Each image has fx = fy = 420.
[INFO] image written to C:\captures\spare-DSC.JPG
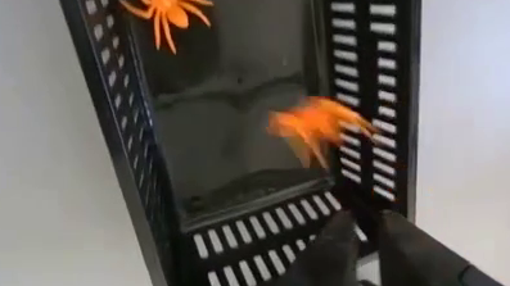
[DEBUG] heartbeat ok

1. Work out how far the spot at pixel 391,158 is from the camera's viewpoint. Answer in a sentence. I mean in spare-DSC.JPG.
Relative to the camera, the spot at pixel 391,158 sits at a depth of 18.3 centimetres.
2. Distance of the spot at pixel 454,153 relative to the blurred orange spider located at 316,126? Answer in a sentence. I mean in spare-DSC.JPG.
In the real scene, the blurred orange spider located at 316,126 and the spot at pixel 454,153 are separated by 10.5 centimetres, point to point.
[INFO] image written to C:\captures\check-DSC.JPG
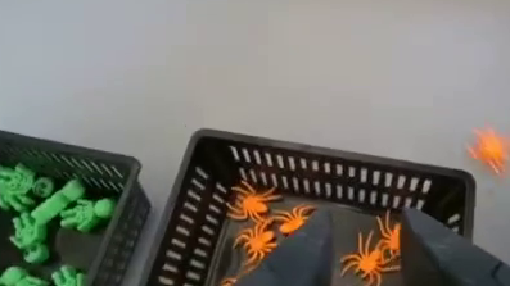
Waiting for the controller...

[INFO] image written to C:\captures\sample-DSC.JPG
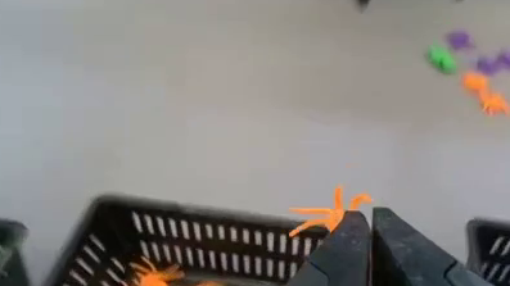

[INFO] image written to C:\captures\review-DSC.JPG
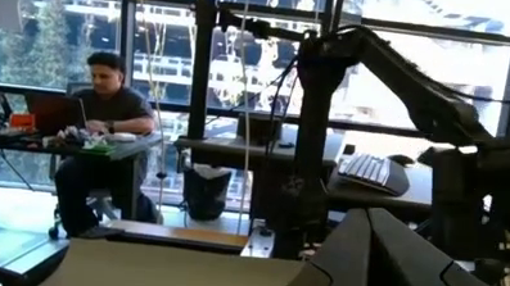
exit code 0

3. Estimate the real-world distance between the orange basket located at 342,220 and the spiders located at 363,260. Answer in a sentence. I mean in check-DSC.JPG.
The distance separating the orange basket located at 342,220 and the spiders located at 363,260 is roughly 2.8 centimetres.
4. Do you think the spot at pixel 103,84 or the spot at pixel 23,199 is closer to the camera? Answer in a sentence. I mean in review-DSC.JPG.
Of the spot at pixel 103,84 and the spot at pixel 23,199, nearest the camera position is the spot at pixel 103,84.
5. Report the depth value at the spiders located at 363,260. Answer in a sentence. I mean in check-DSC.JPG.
Looking through the camera, the spiders located at 363,260 is about 23.8 centimetres away.
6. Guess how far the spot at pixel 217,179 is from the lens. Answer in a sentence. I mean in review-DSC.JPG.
The z-distance from the camera to the spot at pixel 217,179 is 311.6 centimetres.
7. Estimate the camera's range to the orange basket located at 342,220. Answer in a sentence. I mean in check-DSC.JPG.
In camera coordinates, the orange basket located at 342,220 has a depth of 25.1 centimetres.
